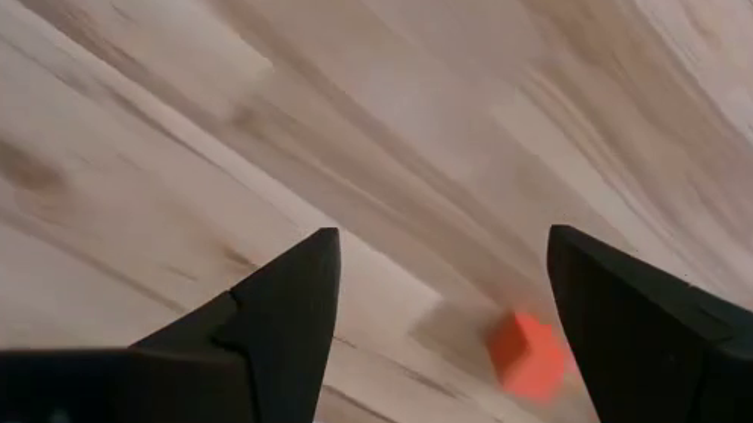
How wide does the small red-orange cube at column 529, row 352 measure?
A) 0.094m
B) 0.043m
B
Looking at this photo, what's the depth of the small red-orange cube at column 529, row 352?
A) 0.496m
B) 0.250m
B
